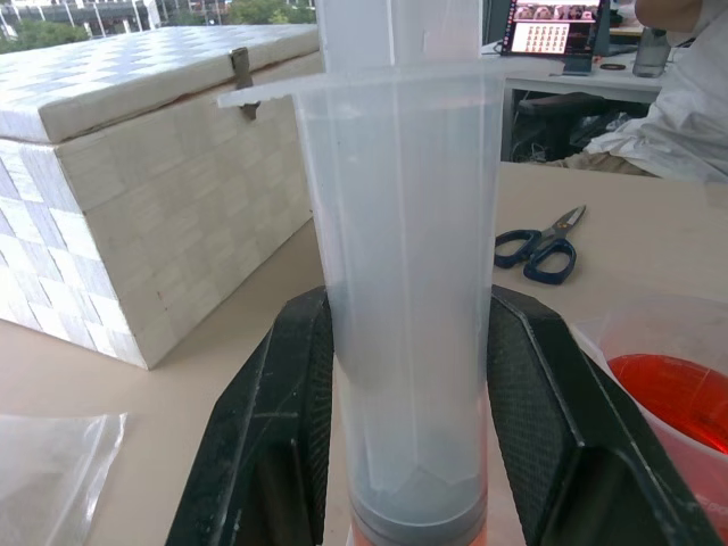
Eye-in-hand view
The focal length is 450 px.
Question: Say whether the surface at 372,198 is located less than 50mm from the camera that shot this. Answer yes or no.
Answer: no

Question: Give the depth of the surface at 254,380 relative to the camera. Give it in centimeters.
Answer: 6.8cm

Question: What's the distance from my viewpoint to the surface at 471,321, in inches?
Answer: 3.4in

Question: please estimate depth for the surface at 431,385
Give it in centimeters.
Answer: 8.9cm

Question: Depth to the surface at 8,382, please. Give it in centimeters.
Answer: 30.9cm

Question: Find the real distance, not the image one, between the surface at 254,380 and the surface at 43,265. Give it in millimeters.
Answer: 288mm

